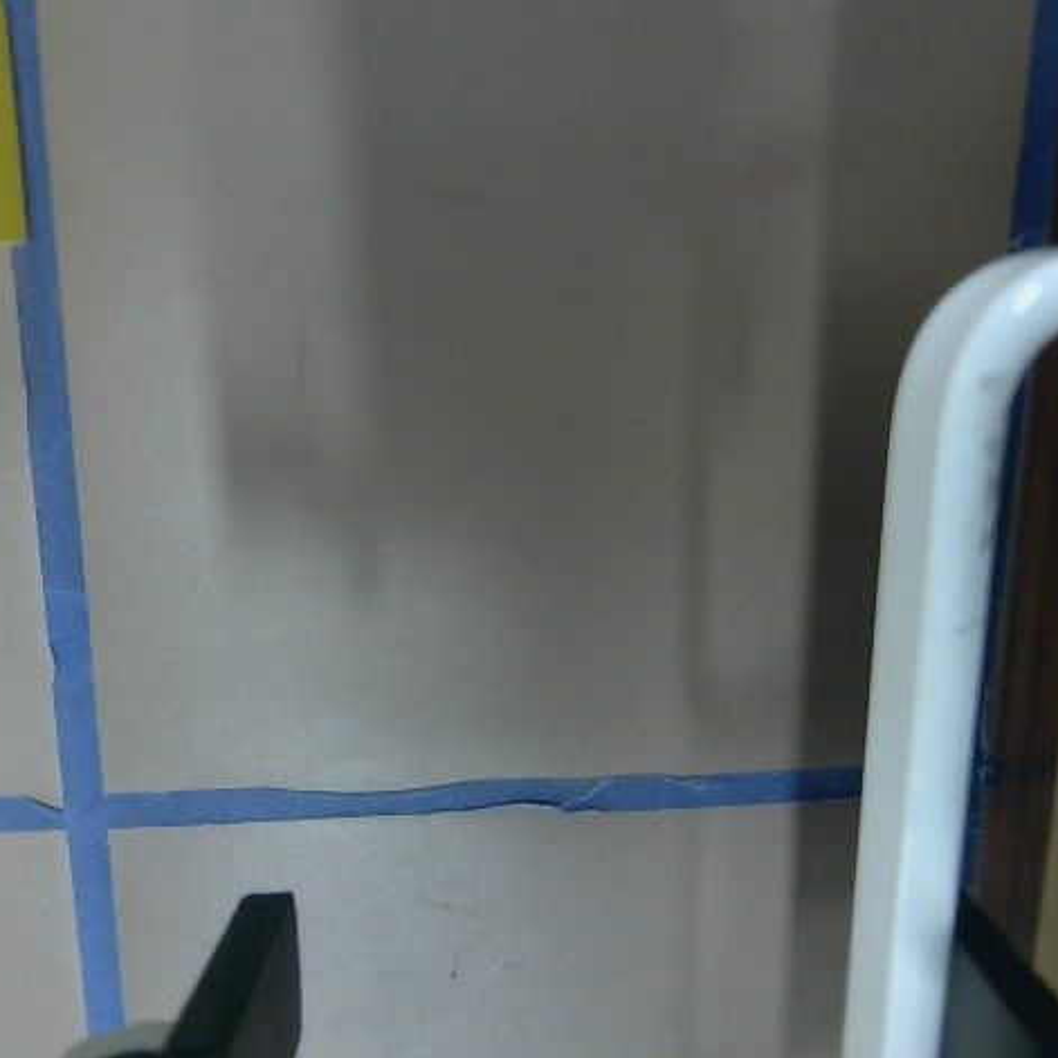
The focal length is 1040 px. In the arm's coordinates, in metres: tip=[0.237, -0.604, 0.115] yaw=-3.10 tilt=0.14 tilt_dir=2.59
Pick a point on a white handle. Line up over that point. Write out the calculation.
White handle: pixel (980, 338)
Where the gripper would land: (507, 677)
Gap right in the picture ≈ 0.053 m
Gap up in the picture ≈ 0.086 m
Picture right, in the arm's axes = (cos(yaw), sin(yaw)) = (cos(-3.10), sin(-3.10)) = (-0.999, -0.042)
Picture up, in the arm's axes = (-sin(yaw), cos(yaw)) = (0.042, -0.999)
Move = gap right × picture right + gap up × picture up = 0.053 × (-0.999, -0.042) + 0.086 × (0.042, -0.999) = (-0.049, -0.088) m
Target = tip + move = (0.237, -0.604) + (-0.049, -0.088) = (0.188, -0.692) m
Length of the move = √((-0.049)² + (-0.088)²) = 0.101 m
Lined up already (within 0.02 m)? 0.101 ≥ 0.02, so no
